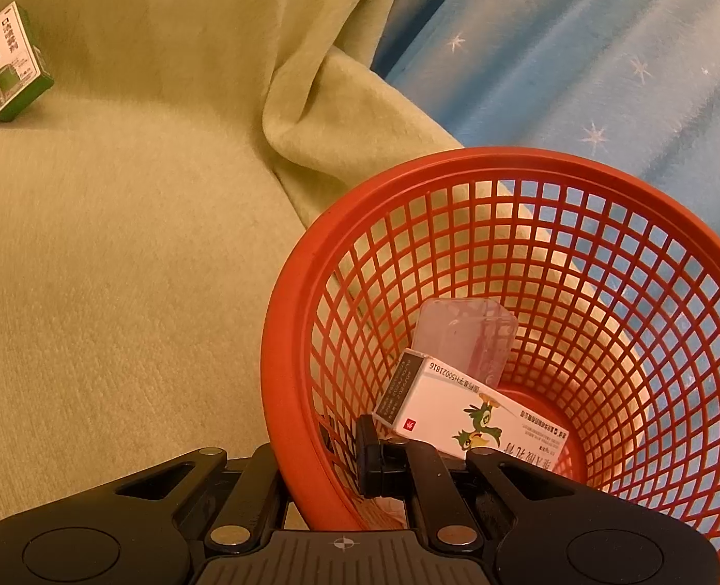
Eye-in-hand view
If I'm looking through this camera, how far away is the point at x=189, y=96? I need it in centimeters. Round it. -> 42 centimeters
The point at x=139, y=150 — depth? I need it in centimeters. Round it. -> 32 centimeters
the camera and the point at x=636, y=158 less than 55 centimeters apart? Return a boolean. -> true
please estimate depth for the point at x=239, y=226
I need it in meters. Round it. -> 0.34 meters
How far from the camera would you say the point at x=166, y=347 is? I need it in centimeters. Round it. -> 19 centimeters
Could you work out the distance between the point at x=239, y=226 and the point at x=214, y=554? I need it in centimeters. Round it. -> 32 centimeters
